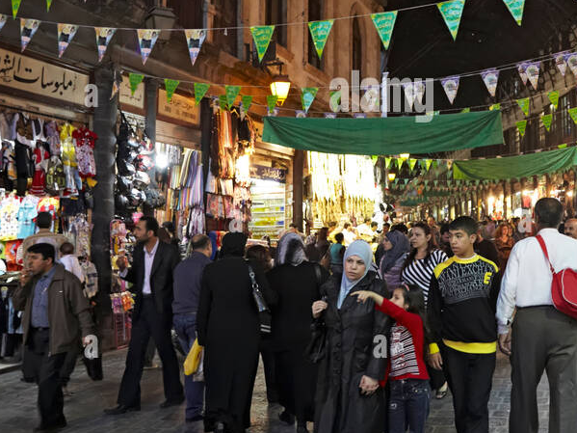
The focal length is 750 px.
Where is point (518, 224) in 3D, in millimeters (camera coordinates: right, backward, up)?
(5836, -18564, -210)

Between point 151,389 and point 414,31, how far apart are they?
29.0m

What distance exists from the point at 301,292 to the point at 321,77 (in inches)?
637

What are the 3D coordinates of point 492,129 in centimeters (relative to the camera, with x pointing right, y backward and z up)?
(397, -1414, 167)

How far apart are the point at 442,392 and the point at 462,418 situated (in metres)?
3.64

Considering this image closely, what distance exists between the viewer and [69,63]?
1165 centimetres

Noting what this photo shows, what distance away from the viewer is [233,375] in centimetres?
658

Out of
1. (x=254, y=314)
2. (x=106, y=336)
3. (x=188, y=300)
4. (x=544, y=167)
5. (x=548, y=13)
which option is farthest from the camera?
(x=548, y=13)

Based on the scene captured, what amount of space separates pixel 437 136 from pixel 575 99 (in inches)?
687

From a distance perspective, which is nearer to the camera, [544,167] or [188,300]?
[188,300]

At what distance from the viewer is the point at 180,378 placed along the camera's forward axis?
30.7 ft

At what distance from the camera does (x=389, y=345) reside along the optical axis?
198 inches

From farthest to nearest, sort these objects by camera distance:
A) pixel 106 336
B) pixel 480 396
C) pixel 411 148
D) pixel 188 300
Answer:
pixel 411 148 > pixel 106 336 > pixel 188 300 > pixel 480 396

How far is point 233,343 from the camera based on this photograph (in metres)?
6.58

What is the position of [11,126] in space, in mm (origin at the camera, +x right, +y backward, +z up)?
(-3690, -10548, 1233)

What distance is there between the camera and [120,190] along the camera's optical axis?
1257cm

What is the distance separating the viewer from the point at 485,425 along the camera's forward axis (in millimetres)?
5215

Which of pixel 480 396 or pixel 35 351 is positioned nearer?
pixel 480 396

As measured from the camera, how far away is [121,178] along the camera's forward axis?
12544mm

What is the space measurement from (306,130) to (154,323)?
22.9 ft

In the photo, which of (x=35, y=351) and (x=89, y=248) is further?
(x=89, y=248)

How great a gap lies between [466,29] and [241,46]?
2490cm

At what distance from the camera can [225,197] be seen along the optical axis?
16.1 metres
